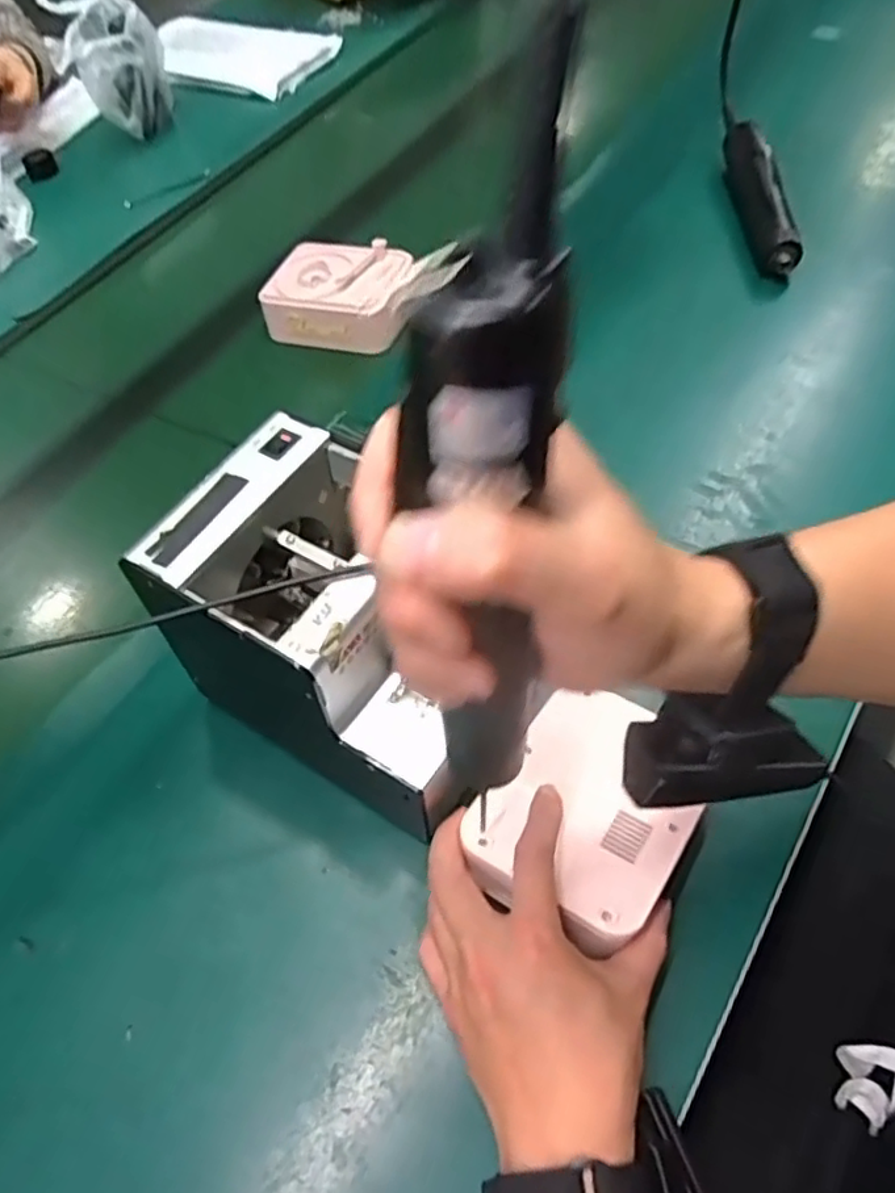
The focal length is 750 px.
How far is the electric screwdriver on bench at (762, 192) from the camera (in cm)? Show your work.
Opposite edges: (733, 122), (785, 281)
Physical size: about 15.6 cm
Size in pixels = sqrt((785 - 733)^2 + (281 - 122)^2) = 167 px
Depth = focal length * physical size / size in pixels = 750 * 15.6 / 167 = 70.1 cm
